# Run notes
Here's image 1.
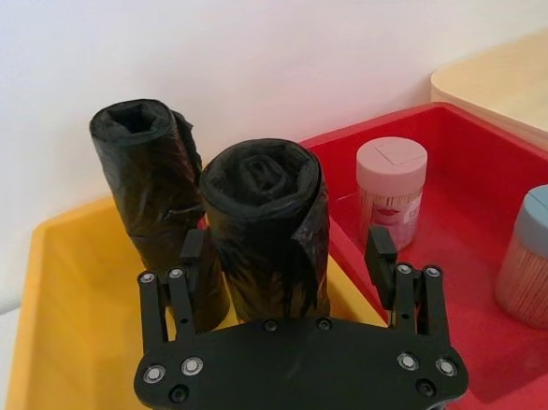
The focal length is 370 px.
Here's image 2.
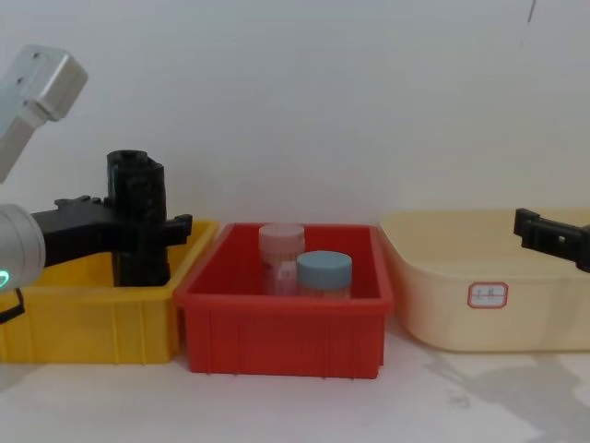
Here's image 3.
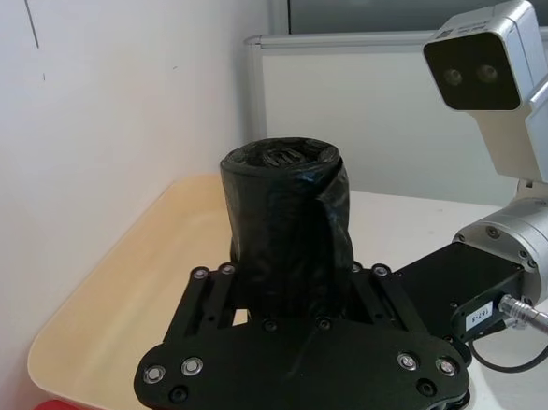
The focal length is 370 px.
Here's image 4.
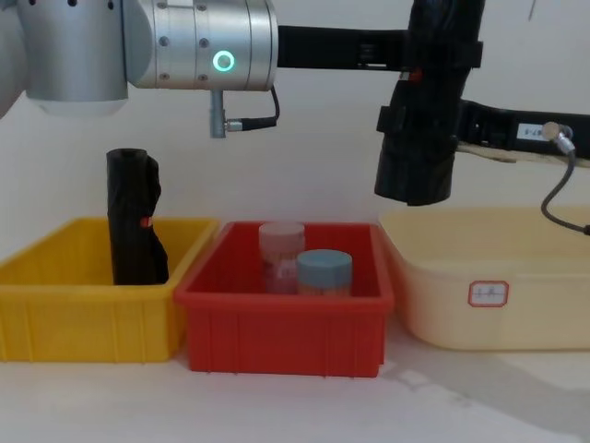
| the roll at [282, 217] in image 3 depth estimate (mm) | 128 |
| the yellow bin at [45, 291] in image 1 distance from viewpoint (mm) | 239 |
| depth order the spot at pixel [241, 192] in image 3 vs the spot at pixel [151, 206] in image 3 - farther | spot at pixel [151, 206] in image 3 |
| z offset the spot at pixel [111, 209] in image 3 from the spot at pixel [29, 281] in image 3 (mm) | 104 |
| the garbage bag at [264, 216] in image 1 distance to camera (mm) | 107 |
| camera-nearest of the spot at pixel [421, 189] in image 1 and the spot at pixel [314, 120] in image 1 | spot at pixel [421, 189] in image 1 |
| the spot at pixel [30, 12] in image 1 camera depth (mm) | 217 |
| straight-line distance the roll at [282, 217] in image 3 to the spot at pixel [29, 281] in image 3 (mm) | 328 |
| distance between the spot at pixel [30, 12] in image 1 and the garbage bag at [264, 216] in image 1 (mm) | 213 |
